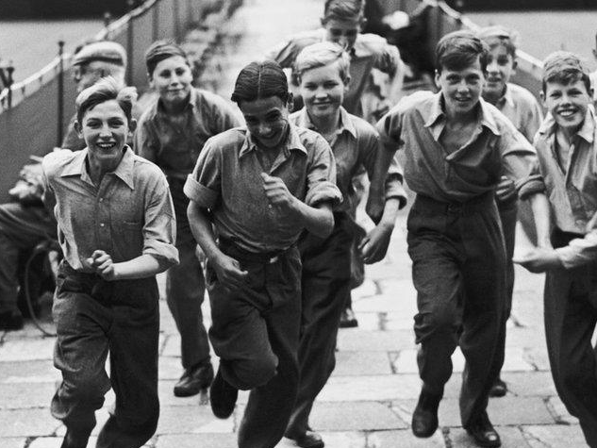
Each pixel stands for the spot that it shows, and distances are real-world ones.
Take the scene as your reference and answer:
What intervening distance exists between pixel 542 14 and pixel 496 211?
53.3 ft

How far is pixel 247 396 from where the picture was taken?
781 centimetres

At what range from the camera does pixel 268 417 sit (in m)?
6.22

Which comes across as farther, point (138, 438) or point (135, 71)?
point (135, 71)

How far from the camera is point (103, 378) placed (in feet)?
19.2

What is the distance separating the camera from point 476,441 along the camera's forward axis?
6.85 meters

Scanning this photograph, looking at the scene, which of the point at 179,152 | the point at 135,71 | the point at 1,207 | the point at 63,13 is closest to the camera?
the point at 179,152

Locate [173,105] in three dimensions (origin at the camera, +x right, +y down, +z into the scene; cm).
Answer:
(-67, -64, 736)

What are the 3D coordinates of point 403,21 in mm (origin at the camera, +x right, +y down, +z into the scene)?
(1320, -2557, 17251)

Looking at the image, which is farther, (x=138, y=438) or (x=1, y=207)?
(x=1, y=207)

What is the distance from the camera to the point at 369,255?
21.0 ft

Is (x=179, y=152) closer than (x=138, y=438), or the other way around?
(x=138, y=438)

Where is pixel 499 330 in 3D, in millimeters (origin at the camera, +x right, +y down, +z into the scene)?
(996, 528, 6768)

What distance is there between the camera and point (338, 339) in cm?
896

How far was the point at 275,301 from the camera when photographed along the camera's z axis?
19.8 feet

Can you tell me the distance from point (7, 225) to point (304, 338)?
3.24m

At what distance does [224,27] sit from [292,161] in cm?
1684

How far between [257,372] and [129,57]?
35.6ft

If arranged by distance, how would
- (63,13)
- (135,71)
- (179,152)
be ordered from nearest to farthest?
(179,152), (135,71), (63,13)

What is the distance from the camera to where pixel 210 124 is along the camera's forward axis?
293 inches

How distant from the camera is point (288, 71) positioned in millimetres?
8373

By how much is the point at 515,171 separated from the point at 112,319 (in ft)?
6.47

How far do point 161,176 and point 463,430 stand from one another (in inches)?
88.3
